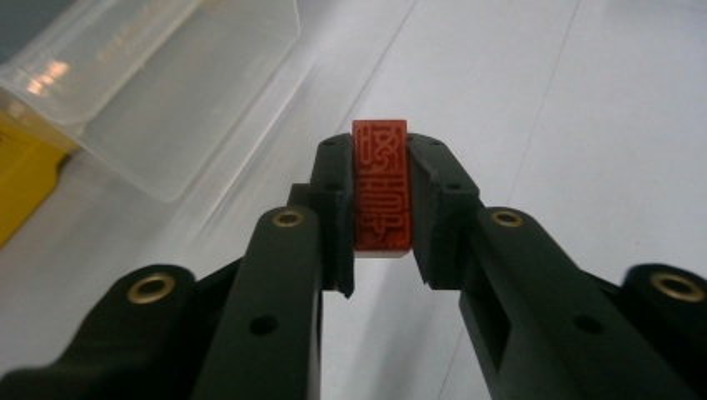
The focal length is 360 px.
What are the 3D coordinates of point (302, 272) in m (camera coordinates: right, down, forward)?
(-0.009, 0.013, 0.064)

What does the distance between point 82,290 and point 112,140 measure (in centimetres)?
8.2

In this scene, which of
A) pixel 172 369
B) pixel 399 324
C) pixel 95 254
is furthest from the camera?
pixel 95 254

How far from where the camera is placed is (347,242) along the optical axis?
0.09 metres

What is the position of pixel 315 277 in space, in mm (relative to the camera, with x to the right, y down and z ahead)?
(-6, 14, 64)

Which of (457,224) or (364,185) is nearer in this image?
(457,224)

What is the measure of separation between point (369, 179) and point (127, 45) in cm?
16.3

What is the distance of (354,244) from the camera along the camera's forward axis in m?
0.10

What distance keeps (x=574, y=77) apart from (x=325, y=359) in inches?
7.55

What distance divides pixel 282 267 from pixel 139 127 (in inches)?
7.04

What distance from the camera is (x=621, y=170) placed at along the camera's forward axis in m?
0.17

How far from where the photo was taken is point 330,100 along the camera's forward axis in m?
0.20

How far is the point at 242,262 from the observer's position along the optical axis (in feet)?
0.22

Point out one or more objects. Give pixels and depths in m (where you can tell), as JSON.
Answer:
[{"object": "small red stamp", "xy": [381, 184], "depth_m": 0.108}, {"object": "clear drawer", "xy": [157, 92]}]

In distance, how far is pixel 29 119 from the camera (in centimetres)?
17.4

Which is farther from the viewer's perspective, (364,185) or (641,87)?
(641,87)

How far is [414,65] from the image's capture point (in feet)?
0.67

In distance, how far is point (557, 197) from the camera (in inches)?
6.57
